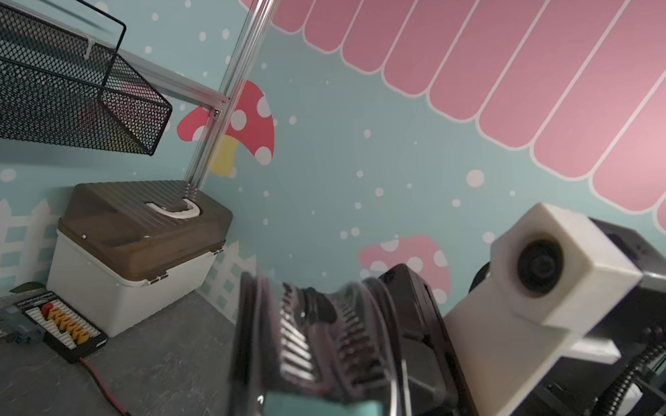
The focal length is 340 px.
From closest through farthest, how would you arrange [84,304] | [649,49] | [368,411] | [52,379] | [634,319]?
[368,411], [634,319], [52,379], [84,304], [649,49]

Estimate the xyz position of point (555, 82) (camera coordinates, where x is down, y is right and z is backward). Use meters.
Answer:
(-0.201, 0.383, -0.640)

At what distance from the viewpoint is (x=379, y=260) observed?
737 millimetres

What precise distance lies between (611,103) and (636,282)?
2.159 feet

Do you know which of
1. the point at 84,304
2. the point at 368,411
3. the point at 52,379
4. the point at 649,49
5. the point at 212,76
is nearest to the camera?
the point at 368,411

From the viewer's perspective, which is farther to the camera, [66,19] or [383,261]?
[383,261]

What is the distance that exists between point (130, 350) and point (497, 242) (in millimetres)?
659

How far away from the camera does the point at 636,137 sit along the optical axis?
1.994ft

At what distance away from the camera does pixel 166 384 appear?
552mm

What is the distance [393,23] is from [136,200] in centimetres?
60.3

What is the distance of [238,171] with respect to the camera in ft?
2.773

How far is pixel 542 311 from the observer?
0.369ft

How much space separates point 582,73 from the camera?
629 millimetres

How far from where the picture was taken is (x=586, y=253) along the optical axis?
10.5cm

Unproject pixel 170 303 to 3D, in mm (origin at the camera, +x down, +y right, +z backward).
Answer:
(204, -372, -722)

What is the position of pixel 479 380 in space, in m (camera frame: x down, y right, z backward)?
(0.070, 0.063, -0.146)

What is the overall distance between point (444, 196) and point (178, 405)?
611 mm

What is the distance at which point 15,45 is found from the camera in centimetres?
41.5

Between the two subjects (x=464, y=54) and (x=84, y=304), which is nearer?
(x=84, y=304)

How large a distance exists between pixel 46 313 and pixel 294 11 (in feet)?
2.471

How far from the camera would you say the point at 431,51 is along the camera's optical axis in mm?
701

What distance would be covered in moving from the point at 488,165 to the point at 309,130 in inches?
14.85

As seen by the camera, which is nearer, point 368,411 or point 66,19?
point 368,411
